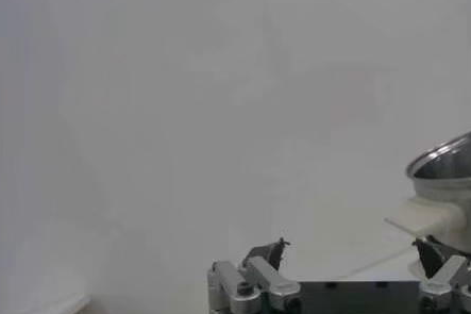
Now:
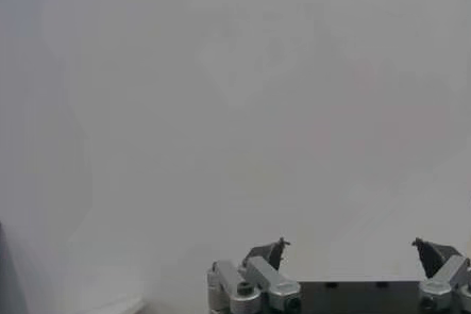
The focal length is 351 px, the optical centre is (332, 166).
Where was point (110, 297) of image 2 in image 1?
[49, 298]
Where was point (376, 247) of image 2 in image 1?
[327, 223]
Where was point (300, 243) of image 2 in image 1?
[251, 225]
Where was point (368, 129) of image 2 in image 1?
[312, 107]
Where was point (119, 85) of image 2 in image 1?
[39, 70]
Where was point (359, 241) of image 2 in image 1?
[310, 218]
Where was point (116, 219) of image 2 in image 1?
[49, 216]
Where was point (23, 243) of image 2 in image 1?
out of view
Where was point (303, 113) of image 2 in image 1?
[246, 93]
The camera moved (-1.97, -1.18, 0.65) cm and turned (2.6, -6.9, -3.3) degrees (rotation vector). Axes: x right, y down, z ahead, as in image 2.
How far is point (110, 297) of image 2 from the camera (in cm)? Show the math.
Same point in image 1: (49, 298)
Lens distortion: small
Without the rotation = (49, 298) rotated by (-2.6, 6.9, 3.3) degrees = (102, 290)
Parallax in x = 102 - 110 = -8 px, too small to triangulate
Depth by eye ~ 72.7 cm
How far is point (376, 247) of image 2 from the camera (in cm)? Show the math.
Same point in image 1: (327, 223)
Lens distortion: small
Without the rotation = (327, 223) rotated by (-2.6, 6.9, 3.3) degrees = (366, 241)
Parallax in x = 366 - 376 = -10 px
Pixels from centre = 366 - 332 = 34 px
Depth = (focal length * move right - pixels from centre * move ahead) / parallax = (351 * (-1.97) - 34 * 0.65) / (-10) = (-691.47 - 22.1) / (-10) = -713.57 / (-10) = 71.4 cm
